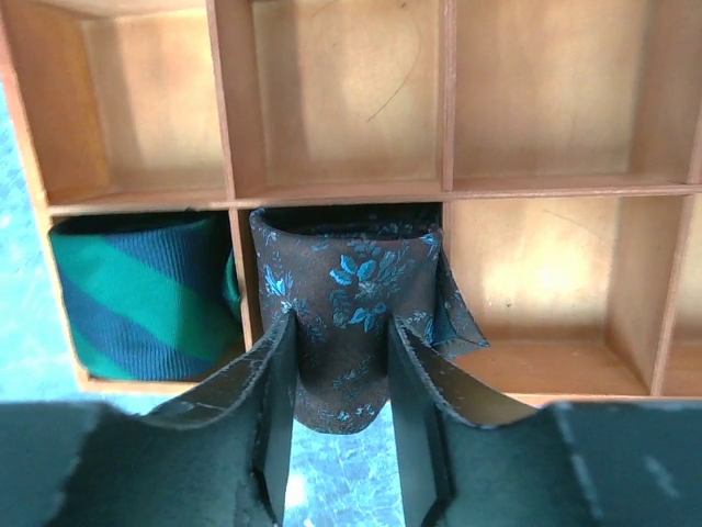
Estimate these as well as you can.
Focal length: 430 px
### If you stretched a string from point (558, 287) straight to point (410, 405), how long would it be?
15.1 centimetres

### How far does point (65, 180) lie from the point of view of this shot?
19.2 centimetres

### How far do you reckon point (558, 27) is from point (35, 326)?
32.1 centimetres

### Estimate the distance that separates point (314, 68) and point (65, 180).
12.3 centimetres

### what is distance of point (558, 287) to the camera
20.9 centimetres

### distance camera point (314, 68)
19.3 centimetres

